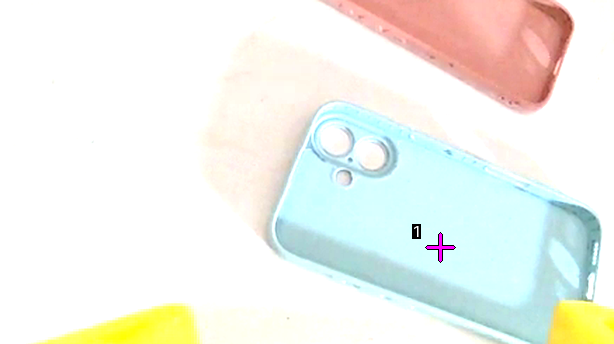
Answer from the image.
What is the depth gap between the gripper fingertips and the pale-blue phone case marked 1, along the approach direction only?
Around 0.131 m forward.
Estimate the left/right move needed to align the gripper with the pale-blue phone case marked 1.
0.032 m right, more or less.
